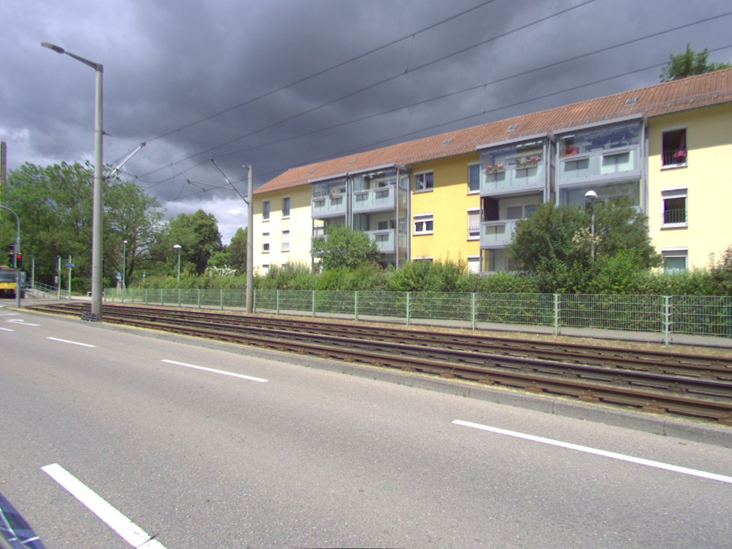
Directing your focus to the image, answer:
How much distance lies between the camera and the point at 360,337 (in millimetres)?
13270

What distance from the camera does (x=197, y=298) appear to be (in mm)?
25912

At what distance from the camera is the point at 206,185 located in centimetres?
2055

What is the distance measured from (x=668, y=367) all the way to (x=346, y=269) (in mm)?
15258

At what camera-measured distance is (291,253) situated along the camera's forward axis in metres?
36.0

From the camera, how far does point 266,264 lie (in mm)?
37870

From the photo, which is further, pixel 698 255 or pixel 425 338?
pixel 698 255

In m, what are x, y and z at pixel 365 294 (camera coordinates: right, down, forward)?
(-0.03, 0.87, 20.01)

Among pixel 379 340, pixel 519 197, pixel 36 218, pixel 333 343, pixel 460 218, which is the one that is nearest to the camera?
pixel 333 343

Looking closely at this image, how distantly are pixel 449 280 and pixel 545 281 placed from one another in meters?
3.62

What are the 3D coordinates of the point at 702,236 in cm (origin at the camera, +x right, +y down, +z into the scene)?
(1428, -155, 1972)

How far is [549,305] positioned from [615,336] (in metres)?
3.43

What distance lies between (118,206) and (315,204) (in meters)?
43.9

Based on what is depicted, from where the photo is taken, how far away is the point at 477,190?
86.5ft

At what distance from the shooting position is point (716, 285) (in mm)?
11952

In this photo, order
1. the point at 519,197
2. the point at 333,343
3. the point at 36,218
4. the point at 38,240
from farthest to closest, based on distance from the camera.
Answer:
1. the point at 36,218
2. the point at 38,240
3. the point at 519,197
4. the point at 333,343

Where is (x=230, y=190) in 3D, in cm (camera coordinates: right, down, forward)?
(-641, -388, 2147)

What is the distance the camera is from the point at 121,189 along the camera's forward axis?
63.5 metres

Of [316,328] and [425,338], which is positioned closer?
[425,338]

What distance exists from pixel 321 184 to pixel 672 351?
992 inches

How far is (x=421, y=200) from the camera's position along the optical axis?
1120 inches

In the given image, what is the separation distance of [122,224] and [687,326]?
68328mm

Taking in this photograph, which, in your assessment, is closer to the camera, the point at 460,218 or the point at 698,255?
the point at 698,255
